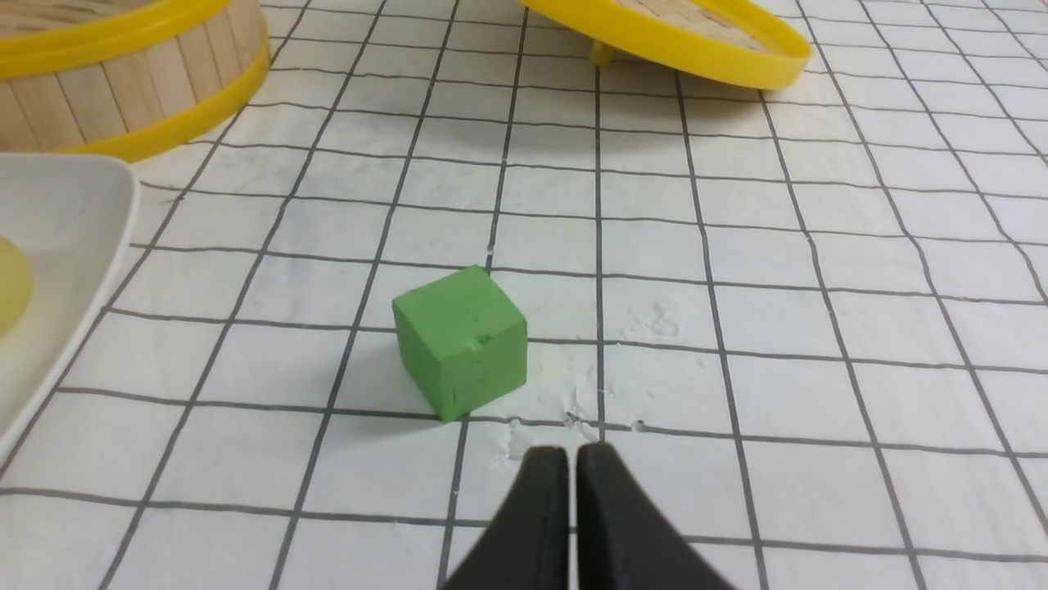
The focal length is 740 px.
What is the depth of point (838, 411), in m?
0.272
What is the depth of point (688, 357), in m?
0.287
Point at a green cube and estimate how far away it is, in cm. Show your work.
Location: (460, 320)
Opposite edges: (434, 282), (493, 399)
Span in the image = sqrt((493 - 434)**2 + (399 - 282)**2) = 131 px
True span ~ 4.6 cm
Distance = focal length * true span / span in the image = 740 * 4.6 / 131 = 26.0 cm
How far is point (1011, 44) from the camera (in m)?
0.508
